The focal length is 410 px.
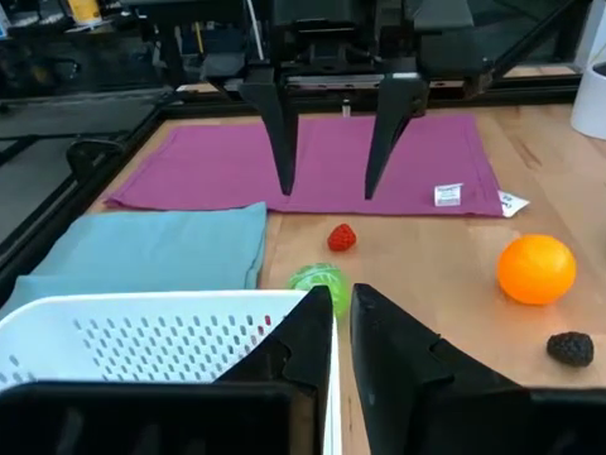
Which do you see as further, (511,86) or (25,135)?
(25,135)

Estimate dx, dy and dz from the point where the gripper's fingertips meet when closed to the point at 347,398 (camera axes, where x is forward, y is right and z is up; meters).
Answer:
(0.162, 0.020, -0.094)

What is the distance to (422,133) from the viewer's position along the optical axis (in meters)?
0.57

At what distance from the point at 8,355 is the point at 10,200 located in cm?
243.7

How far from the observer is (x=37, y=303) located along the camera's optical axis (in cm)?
24.3

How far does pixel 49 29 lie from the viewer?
1.74m

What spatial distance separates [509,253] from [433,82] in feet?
0.48

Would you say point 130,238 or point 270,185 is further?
point 270,185

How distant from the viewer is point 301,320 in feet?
0.26

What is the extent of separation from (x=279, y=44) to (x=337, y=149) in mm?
291

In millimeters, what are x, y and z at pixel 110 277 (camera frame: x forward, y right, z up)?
(383, -181, -47)

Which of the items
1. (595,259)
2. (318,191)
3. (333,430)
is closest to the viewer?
(333,430)

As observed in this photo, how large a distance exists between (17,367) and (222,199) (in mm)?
277

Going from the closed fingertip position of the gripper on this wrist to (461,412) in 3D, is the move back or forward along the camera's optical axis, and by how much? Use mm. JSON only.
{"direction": "back", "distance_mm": 64}

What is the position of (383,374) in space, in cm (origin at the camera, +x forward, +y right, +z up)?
(7.4, 1.5, -2.7)

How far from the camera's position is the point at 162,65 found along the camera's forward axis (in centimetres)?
326.6

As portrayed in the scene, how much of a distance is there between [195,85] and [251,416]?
2.754 feet

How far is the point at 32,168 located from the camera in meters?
2.50

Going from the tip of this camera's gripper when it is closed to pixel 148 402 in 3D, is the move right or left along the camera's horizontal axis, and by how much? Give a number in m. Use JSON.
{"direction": "left", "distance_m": 0.024}

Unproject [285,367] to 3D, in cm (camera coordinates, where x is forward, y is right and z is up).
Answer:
(6.2, -0.3, -2.1)

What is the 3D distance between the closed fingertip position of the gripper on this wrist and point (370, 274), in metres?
0.26

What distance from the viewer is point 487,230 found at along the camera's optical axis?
0.40 metres

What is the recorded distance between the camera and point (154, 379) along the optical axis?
279 millimetres

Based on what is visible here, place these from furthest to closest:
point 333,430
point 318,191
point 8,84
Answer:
point 8,84
point 318,191
point 333,430

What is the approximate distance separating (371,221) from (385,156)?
0.16 m

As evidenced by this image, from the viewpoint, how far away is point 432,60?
0.821ft

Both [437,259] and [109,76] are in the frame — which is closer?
[437,259]
